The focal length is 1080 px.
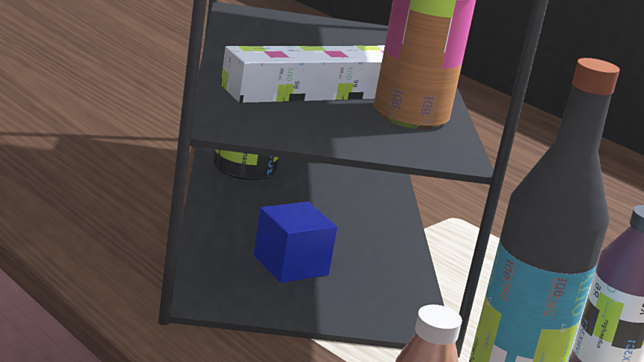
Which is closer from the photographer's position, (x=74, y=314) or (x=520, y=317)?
(x=520, y=317)

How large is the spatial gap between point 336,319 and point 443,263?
7.36 inches

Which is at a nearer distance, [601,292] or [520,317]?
[520,317]

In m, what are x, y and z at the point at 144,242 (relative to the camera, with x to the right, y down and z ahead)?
(-0.174, 0.061, 1.061)

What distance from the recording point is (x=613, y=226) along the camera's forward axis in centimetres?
127.2

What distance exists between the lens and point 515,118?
863 mm

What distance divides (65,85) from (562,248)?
81.6cm

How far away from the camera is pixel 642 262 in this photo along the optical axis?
906 mm

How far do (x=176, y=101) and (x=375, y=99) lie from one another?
1.641 feet

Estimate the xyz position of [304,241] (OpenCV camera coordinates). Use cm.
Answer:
(-1.7, 5.6, 100.8)

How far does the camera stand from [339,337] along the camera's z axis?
949 millimetres

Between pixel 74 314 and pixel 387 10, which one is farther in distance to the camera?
pixel 387 10

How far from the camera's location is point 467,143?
37.50 inches

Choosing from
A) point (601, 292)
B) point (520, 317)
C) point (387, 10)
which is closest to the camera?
point (520, 317)

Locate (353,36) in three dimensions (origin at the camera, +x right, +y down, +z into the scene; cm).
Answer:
(3.5, -16.1, 120.1)

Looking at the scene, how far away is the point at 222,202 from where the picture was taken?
45.39 inches

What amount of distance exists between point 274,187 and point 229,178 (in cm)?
5.2

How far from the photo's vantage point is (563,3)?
156.1 centimetres

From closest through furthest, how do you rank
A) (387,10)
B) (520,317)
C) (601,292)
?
(520,317) < (601,292) < (387,10)

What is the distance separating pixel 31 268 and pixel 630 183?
790mm

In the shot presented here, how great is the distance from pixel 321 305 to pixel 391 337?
74 millimetres

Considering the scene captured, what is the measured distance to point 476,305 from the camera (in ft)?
3.438

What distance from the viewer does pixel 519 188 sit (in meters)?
0.821
